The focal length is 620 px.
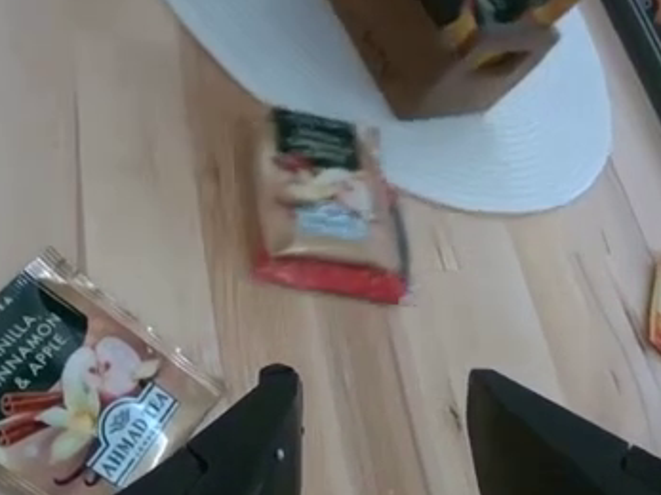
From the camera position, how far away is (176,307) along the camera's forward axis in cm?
22.0

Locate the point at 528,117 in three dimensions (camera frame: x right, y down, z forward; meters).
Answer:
(0.126, -0.083, 0.399)

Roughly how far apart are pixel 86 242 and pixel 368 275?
11.4 centimetres

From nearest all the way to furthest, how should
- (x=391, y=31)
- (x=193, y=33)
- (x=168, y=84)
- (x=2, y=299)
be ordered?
(x=2, y=299)
(x=168, y=84)
(x=193, y=33)
(x=391, y=31)

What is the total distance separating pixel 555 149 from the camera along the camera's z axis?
0.397 meters

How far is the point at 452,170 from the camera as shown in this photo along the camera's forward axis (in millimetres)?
335

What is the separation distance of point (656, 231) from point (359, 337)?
271 mm

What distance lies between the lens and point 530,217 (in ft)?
1.161

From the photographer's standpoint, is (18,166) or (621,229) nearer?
(18,166)

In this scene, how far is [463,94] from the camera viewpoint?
34.2cm

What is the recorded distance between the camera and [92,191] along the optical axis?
22.5 centimetres

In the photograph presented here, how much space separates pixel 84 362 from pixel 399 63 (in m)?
0.216

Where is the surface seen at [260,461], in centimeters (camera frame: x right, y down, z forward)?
(-0.8, 2.5, 7.0)

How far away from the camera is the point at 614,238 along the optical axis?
387mm

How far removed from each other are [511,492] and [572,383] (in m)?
0.243

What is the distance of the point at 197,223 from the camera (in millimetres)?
241

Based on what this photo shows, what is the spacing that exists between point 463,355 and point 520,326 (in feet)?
0.149

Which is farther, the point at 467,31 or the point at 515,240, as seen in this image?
the point at 515,240

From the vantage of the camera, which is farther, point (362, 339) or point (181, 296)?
point (362, 339)

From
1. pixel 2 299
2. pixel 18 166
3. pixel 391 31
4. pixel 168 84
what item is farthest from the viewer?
pixel 391 31

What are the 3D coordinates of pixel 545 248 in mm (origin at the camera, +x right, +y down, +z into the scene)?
(121, 1, 347)

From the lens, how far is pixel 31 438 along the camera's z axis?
176 mm

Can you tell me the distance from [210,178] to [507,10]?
0.171 metres
